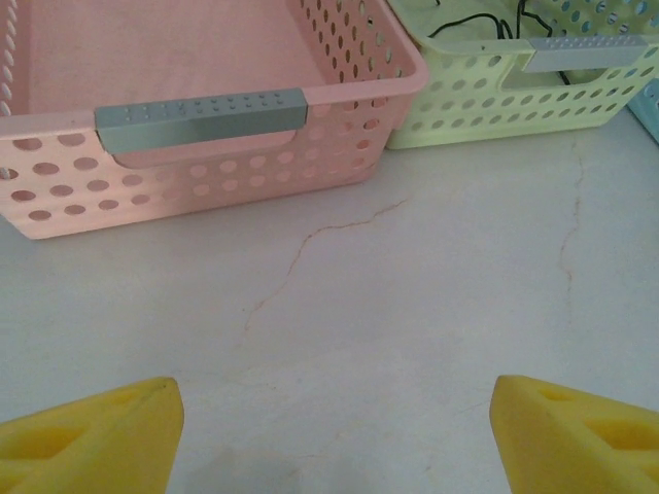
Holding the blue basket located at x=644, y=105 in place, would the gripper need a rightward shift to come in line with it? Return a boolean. true
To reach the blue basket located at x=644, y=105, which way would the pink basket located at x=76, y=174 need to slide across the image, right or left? right
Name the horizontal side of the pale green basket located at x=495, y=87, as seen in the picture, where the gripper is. left
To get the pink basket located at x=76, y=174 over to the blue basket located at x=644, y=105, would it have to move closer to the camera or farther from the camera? farther
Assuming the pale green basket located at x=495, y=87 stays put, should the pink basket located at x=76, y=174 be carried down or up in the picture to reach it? up
